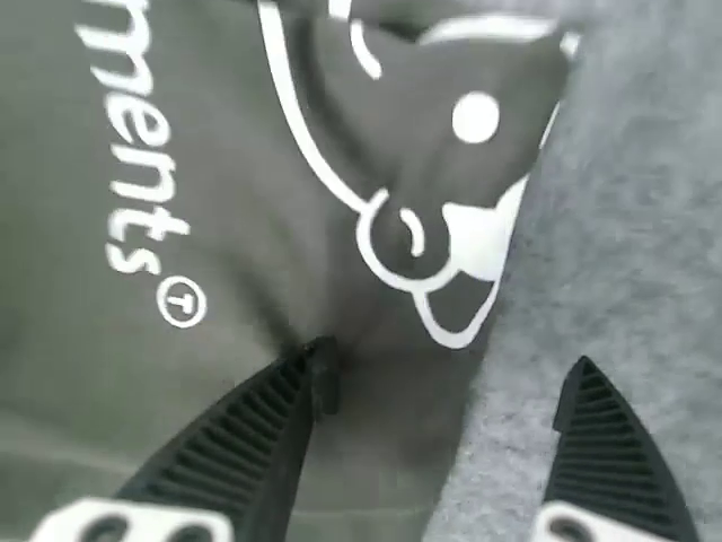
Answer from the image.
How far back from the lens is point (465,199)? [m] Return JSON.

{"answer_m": 0.119}

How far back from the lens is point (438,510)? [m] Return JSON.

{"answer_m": 0.145}

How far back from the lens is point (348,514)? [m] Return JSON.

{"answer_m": 0.141}

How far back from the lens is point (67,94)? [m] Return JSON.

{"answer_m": 0.120}

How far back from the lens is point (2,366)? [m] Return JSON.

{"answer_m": 0.136}

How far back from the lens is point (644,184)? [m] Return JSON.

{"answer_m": 0.123}

